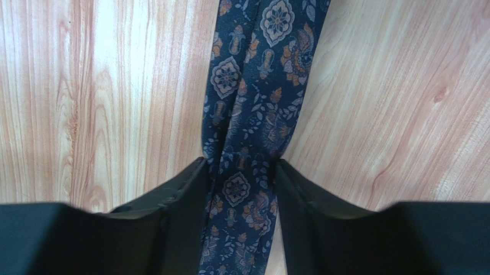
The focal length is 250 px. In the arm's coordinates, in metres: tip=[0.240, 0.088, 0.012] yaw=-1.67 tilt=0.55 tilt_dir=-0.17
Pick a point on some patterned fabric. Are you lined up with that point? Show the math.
Patterned fabric: at (268, 29)
Going straight down, the gripper lands at: (240, 165)
Offset right in the picture ≈ 0.015 m
Offset up in the picture ≈ 0.075 m
Picture right, in the arm's axes = (cos(yaw), sin(yaw)) = (cos(-1.67), sin(-1.67)) = (-0.099, -0.995)
Picture up, in the arm's axes = (-sin(yaw), cos(yaw)) = (0.995, -0.099)
Move = offset right × picture right + offset up × picture up = 0.015 × (-0.099, -0.995) + 0.075 × (0.995, -0.099) = (0.073, -0.022) m
Target = tip + move = (0.240, 0.088) + (0.073, -0.022) = (0.313, 0.066) m
Distance to move = √(0.073² + (-0.022)²) = 0.076 m
Lined up (within 0.02 m)? 0.076 ≥ 0.02, so no
